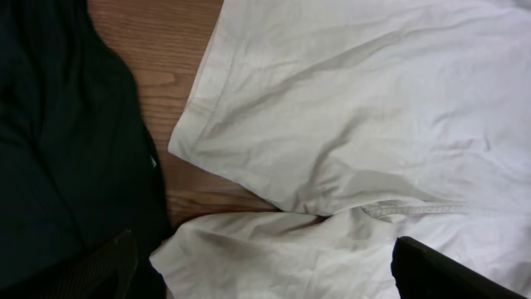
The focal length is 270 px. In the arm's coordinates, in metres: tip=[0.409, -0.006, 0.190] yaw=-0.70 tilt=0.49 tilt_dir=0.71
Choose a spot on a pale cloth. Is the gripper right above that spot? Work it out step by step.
Pale cloth: at (358, 107)
Going straight down, the gripper lands at: (250, 186)
Error right in the picture ≈ 0.120 m
Error up in the picture ≈ 0.088 m
Picture right, in the arm's axes = (cos(yaw), sin(yaw)) = (cos(-0.70), sin(-0.70)) = (0.765, -0.644)
Picture up, in the arm's axes = (-sin(yaw), cos(yaw)) = (0.644, 0.765)
Move = error right × picture right + error up × picture up = 0.120 × (0.765, -0.644) + 0.088 × (0.644, 0.765) = (0.148, -0.010) m
Target = tip + move = (0.409, -0.006) + (0.148, -0.010) = (0.557, -0.016) m
Length of the move = √(0.148² + (-0.010)²) = 0.148 m
Lined up (within 0.02 m)? 0.148 ≥ 0.02, so no
